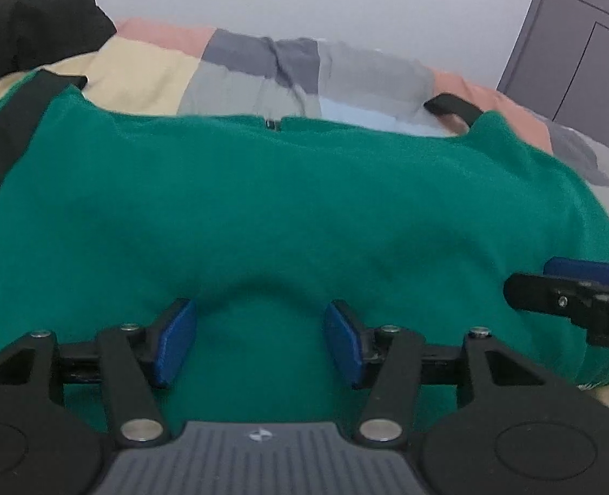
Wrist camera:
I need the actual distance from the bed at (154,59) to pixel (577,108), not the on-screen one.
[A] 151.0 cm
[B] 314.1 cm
[A] 151.0 cm
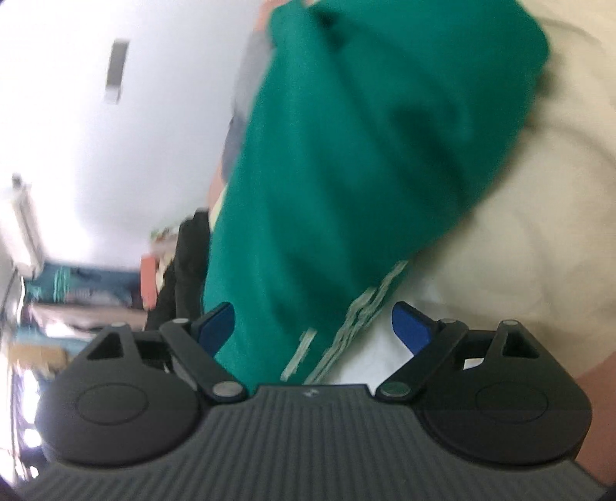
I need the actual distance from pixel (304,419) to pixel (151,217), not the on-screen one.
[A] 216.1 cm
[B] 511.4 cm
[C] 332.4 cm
[A] 216.1 cm
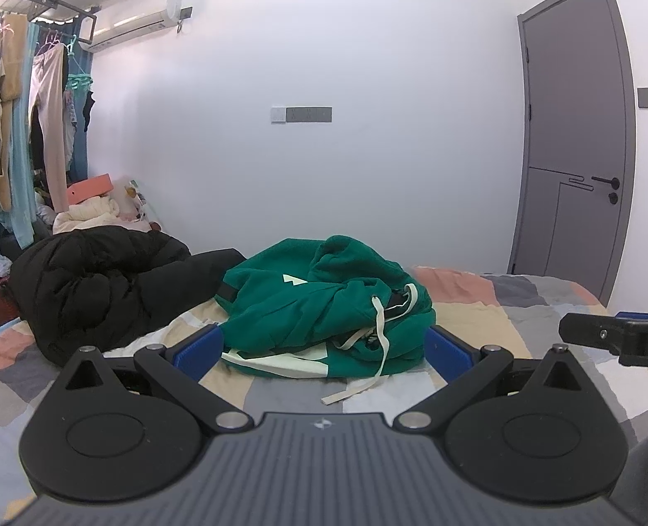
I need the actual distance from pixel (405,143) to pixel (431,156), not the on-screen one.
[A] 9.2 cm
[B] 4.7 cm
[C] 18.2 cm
[C] 18.2 cm
